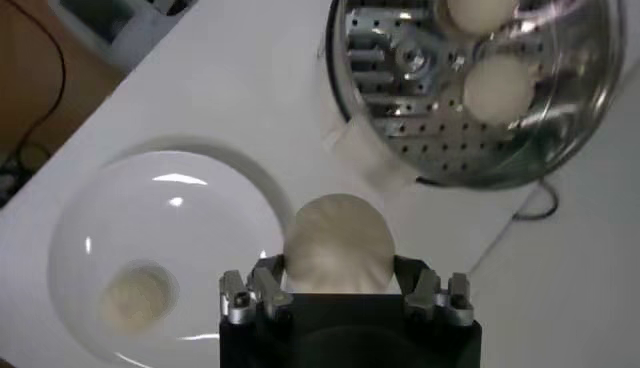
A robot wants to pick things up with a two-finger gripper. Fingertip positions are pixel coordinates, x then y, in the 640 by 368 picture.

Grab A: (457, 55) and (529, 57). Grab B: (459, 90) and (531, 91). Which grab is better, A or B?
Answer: B

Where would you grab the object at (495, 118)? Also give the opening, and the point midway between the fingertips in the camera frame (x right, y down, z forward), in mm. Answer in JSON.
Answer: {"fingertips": [[495, 49], [504, 130]], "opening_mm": 90, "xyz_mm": [197, -106, 364]}

